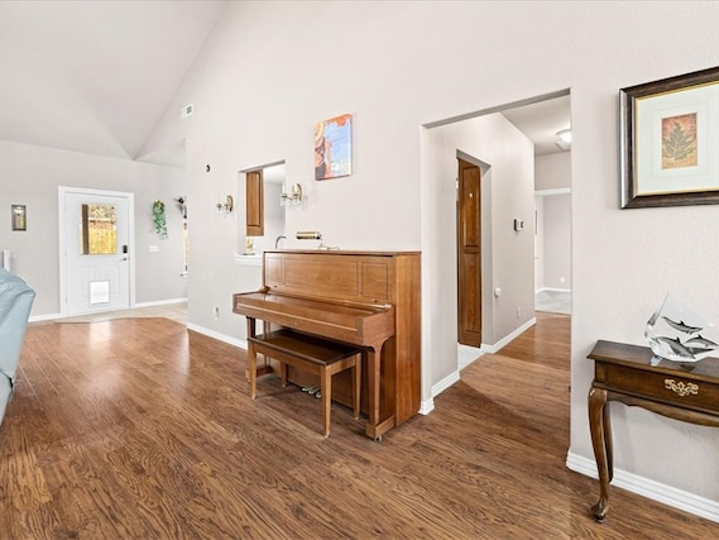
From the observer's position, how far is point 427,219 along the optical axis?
2631 mm

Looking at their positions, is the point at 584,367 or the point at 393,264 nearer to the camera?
the point at 584,367

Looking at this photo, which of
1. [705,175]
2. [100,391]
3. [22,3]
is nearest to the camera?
[705,175]

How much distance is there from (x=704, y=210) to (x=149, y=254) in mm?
7388

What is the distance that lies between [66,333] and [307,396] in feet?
13.2

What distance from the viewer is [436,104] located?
8.05 feet

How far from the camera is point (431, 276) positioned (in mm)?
2711

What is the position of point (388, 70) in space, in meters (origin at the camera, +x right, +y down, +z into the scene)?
(0.21, -1.45, 2.69)

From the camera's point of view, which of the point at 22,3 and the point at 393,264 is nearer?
the point at 393,264

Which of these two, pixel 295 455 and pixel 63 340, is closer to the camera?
pixel 295 455

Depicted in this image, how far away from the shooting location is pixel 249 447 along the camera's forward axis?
2.14 metres

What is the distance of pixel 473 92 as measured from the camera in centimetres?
229

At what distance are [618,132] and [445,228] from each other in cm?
131

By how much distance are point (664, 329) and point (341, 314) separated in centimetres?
162

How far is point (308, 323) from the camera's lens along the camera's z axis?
2405 millimetres

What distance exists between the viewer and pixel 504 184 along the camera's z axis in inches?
174

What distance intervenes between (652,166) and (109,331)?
5.83m

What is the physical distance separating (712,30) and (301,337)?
276cm

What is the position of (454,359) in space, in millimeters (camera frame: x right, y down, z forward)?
(807, 770, 3205)

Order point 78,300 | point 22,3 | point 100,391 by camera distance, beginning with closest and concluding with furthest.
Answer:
1. point 100,391
2. point 22,3
3. point 78,300

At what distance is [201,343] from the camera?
14.3 feet

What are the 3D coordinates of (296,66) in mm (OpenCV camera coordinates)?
(-594, -1896, 3417)

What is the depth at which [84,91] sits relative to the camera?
4896mm
